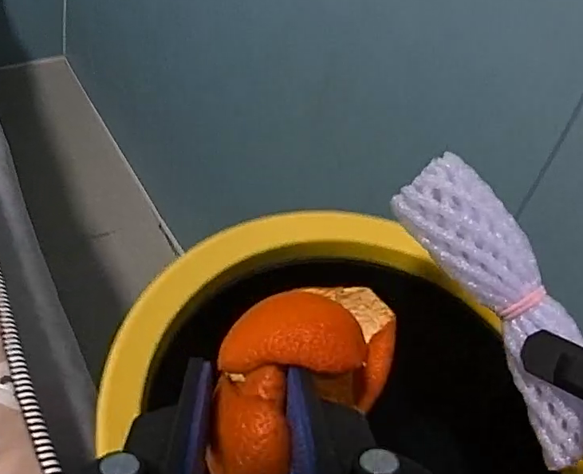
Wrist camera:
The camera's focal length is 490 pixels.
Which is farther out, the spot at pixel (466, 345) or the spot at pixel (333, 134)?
Of the spot at pixel (466, 345) and the spot at pixel (333, 134), the camera is farther from the spot at pixel (333, 134).
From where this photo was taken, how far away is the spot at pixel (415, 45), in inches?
The estimated depth of the spot at pixel (415, 45) from the camera is 15.9 in.
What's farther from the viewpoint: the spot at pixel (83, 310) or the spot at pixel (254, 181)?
Between the spot at pixel (83, 310) and the spot at pixel (254, 181), the one lying at greater depth is the spot at pixel (83, 310).
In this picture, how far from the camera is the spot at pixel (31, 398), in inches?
The depth of the spot at pixel (31, 398) is 8.3 in.
